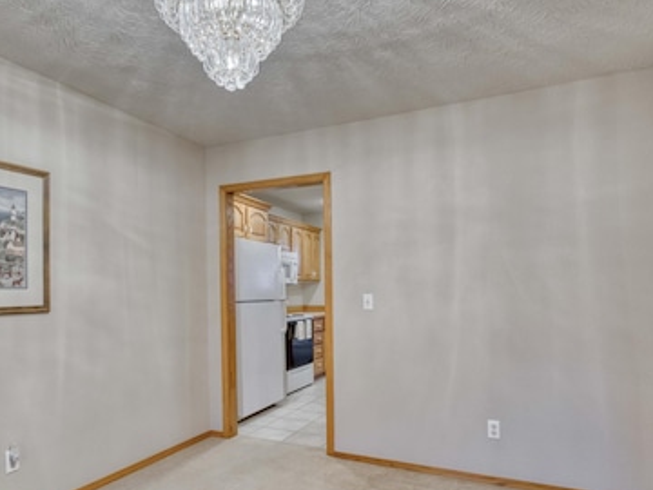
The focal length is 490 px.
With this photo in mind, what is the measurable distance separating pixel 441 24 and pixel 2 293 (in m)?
2.46

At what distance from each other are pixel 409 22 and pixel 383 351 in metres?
1.99

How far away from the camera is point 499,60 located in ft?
8.95

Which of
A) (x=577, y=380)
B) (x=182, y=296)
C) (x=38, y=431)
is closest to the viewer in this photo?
(x=38, y=431)

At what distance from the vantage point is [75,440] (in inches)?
103

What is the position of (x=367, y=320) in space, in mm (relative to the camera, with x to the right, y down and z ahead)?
(270, 542, 3395)

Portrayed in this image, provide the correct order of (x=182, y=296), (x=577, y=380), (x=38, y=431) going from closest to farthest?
(x=38, y=431) < (x=577, y=380) < (x=182, y=296)

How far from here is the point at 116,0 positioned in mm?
1998

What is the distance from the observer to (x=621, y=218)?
288 centimetres

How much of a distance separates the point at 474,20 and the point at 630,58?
40.5 inches

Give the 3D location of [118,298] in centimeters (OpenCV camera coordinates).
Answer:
(-136, 36, 302)

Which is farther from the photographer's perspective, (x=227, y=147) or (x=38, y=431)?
(x=227, y=147)

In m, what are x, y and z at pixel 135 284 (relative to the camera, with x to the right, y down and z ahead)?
(-1.30, 0.27, 3.17)

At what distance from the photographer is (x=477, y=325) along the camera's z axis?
3102 millimetres

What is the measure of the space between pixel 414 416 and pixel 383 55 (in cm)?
219

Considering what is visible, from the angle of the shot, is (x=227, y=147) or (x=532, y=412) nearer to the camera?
(x=532, y=412)

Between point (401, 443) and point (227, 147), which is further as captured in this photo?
point (227, 147)

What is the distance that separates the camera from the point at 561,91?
121 inches

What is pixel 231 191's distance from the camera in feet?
13.0

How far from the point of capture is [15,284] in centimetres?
239

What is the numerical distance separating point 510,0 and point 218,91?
155cm

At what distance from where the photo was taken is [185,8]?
59.3 inches

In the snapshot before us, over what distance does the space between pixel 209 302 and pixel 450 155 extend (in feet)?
7.01
